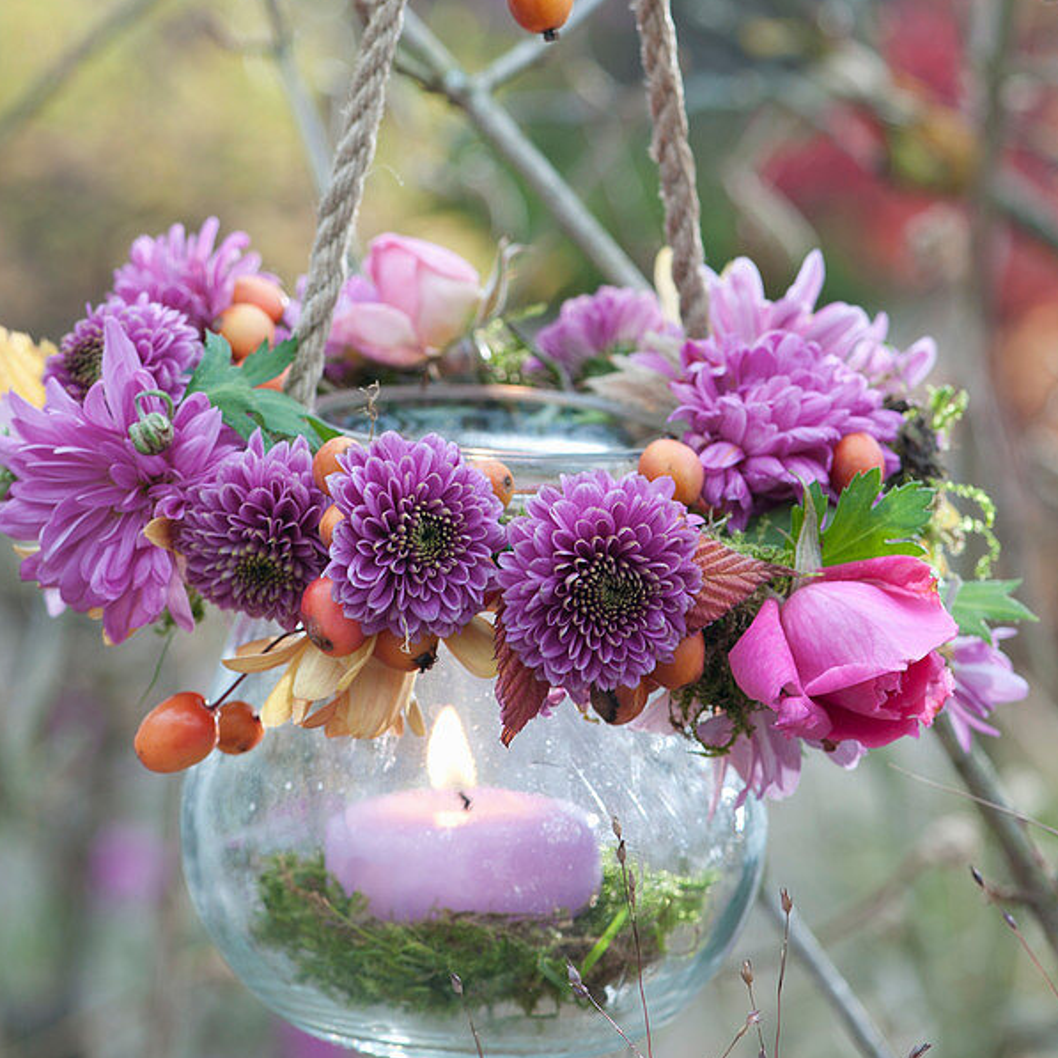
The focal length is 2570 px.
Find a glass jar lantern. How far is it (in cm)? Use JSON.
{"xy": [474, 835], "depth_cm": 50.9}
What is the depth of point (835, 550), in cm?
50.8
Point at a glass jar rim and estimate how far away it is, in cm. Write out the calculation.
Position in the image: (511, 404)
Edge pixels: (321, 397), (660, 431)
Apparent span = √((660 − 321)² + (431 − 397)²) = 341 px
True span ≈ 7.7 cm
Depth = focal length × true span ÷ apparent span = 2570 × 7.7 ÷ 341 = 58.0 cm
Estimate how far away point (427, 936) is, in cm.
50.8
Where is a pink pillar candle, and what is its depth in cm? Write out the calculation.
Position in the image: (465, 853)
Edge pixels: (326, 849), (599, 858)
Apparent span = √((599 − 326)² + (858 − 849)²) = 273 px
True span ≈ 5.4 cm
Depth = focal length × true span ÷ apparent span = 2570 × 5.4 ÷ 273 = 50.8 cm
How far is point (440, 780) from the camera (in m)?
0.515
